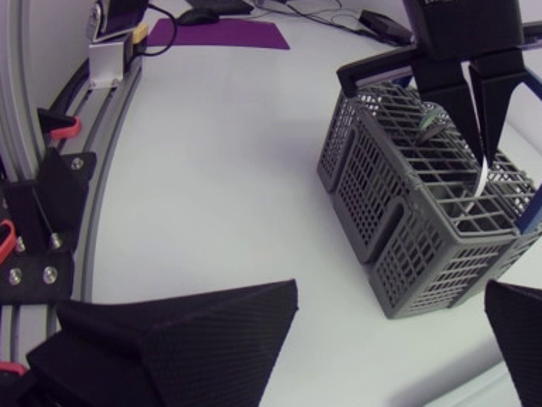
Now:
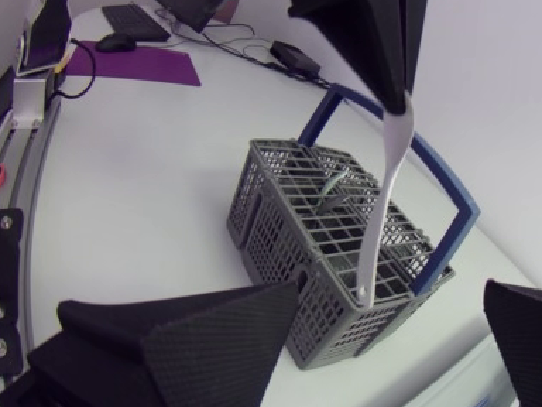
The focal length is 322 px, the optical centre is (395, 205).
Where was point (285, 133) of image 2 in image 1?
hidden
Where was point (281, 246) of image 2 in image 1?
[376, 181]
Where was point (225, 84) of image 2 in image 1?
[314, 49]
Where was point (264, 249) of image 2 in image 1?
[357, 187]
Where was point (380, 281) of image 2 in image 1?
[484, 215]
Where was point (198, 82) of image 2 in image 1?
[286, 46]
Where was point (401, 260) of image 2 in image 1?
[505, 197]
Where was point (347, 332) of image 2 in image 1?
[445, 273]
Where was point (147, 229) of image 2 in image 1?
[231, 172]
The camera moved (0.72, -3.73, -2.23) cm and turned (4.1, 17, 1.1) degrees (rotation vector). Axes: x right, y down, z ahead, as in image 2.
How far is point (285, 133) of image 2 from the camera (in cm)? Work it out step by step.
Match in image 1: hidden, so can't triangulate
Depth ≈ 64.6 cm
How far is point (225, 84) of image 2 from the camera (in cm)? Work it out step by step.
Match in image 1: (314, 49)
Lens distortion: too large to triangulate
Depth ≈ 67.8 cm
